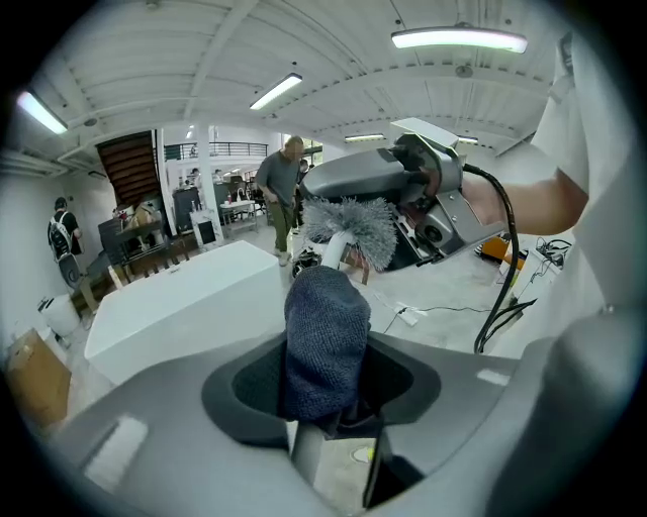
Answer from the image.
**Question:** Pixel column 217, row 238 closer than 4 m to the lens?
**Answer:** yes

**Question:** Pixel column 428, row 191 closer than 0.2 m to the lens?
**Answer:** yes

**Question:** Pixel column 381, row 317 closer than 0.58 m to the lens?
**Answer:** no

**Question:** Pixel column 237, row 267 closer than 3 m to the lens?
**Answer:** yes

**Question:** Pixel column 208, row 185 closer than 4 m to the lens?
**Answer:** yes

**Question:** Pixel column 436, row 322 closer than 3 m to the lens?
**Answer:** yes

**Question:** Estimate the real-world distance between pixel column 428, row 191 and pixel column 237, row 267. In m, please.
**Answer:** approx. 1.17 m

